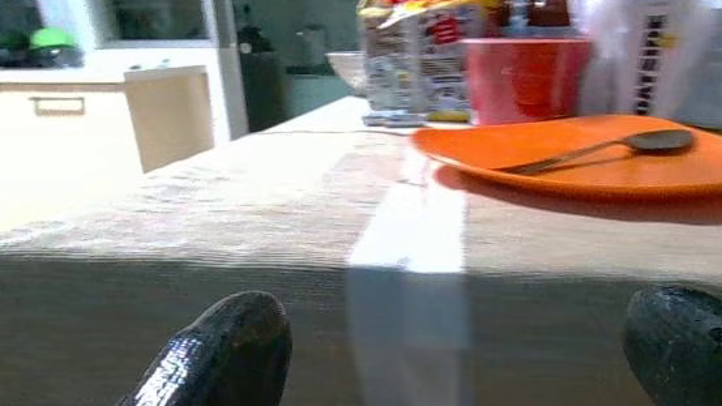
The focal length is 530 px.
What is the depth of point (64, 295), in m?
0.207
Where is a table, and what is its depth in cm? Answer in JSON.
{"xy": [431, 349], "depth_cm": 19.7}
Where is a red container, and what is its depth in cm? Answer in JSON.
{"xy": [529, 77], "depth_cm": 46.2}
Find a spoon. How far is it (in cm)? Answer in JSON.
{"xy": [661, 140], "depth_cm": 37.3}
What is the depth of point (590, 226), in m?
0.237
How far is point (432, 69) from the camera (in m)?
0.553
